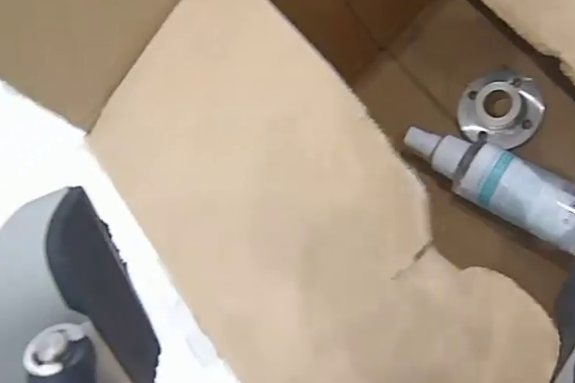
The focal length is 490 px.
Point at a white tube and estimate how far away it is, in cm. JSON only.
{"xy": [512, 184], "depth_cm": 29.2}
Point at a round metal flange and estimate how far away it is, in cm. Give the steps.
Location: (500, 106)
Endpoints: (460, 98), (542, 119)
Apparent size = sqrt((542 - 460)^2 + (119 - 98)^2) = 85 px
True size ≈ 5.5 cm
Distance = focal length * true size / apparent size = 490 * 5.5 / 85 = 31.7 cm
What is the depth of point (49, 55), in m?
0.227
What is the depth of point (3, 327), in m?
0.080
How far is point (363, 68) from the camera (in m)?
0.362
